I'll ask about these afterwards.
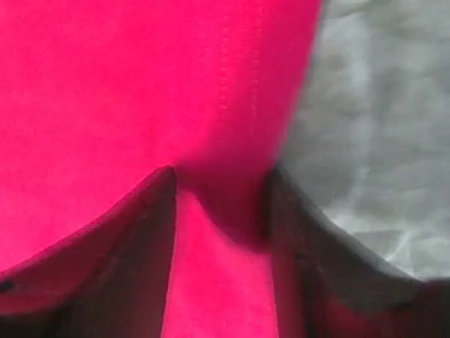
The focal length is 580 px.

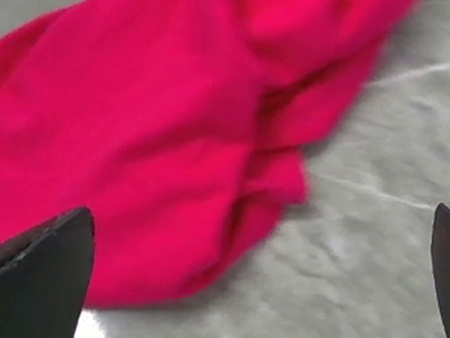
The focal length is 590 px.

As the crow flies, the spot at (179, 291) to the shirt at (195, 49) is 125 mm.
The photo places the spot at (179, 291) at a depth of 302 mm.
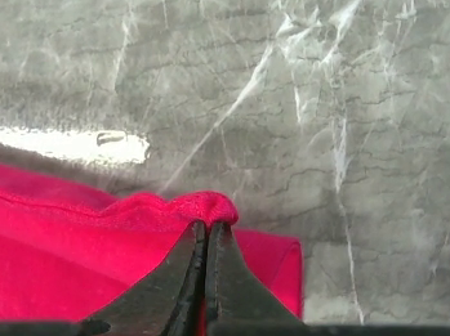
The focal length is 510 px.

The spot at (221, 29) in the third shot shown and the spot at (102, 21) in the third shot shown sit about 58 mm from each other.
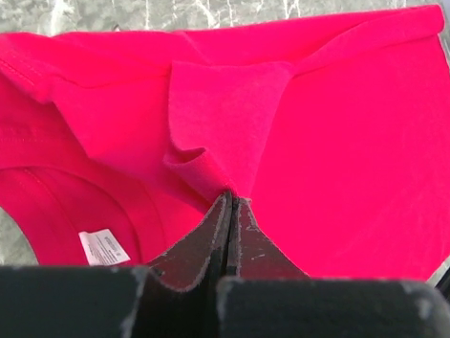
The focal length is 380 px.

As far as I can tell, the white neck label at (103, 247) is 259 mm from the camera.
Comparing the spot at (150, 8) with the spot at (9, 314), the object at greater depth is the spot at (150, 8).
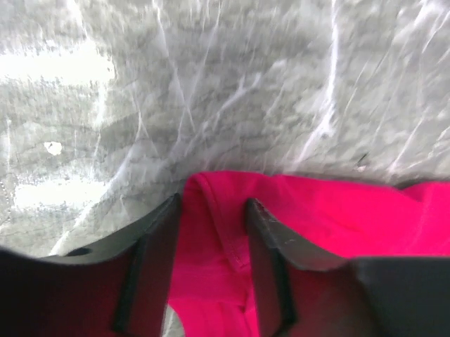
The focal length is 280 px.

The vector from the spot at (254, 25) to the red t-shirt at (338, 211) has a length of 115 mm.
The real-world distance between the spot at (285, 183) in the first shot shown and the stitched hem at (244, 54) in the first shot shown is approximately 31 mm.
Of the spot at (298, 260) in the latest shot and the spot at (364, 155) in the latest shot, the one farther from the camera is the spot at (364, 155) in the latest shot.
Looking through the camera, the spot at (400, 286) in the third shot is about 217 mm away.
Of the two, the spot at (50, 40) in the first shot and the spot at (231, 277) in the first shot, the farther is the spot at (231, 277) in the first shot.
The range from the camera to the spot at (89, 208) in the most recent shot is 143 mm.
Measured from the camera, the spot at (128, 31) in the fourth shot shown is 294 mm away.
